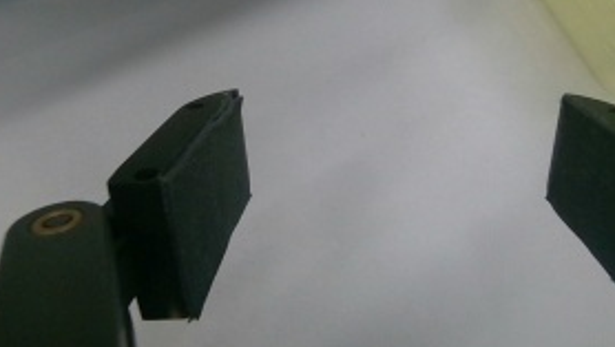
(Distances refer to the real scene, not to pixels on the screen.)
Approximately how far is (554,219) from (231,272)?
11.5cm

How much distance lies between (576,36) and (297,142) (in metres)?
0.13

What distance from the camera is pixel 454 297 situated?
0.16 m

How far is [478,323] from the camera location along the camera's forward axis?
0.16 metres

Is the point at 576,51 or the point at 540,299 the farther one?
the point at 576,51

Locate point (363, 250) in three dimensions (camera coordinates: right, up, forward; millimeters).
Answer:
(19, -25, 159)

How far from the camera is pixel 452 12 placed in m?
0.18

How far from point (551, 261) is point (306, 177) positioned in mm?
92

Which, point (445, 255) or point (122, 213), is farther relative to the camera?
point (445, 255)

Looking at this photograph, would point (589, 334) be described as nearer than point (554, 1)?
Yes

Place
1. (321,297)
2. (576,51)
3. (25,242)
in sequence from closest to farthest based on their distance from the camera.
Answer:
(25,242)
(321,297)
(576,51)

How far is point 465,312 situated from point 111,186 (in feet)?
0.41

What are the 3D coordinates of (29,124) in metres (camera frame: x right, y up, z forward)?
(-0.084, 0.015, 0.157)

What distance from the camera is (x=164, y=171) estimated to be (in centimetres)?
7.7

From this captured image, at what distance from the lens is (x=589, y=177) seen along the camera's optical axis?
0.09 meters

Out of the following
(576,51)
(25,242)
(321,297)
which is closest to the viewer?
(25,242)

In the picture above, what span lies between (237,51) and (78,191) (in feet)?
0.22

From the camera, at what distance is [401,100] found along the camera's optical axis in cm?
17.3

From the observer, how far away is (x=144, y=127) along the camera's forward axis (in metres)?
0.16

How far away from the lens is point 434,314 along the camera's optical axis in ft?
0.51

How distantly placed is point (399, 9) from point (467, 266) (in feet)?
0.33

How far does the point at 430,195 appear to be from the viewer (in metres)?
0.17

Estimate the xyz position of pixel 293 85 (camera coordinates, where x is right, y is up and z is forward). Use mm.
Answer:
(-5, 31, 170)
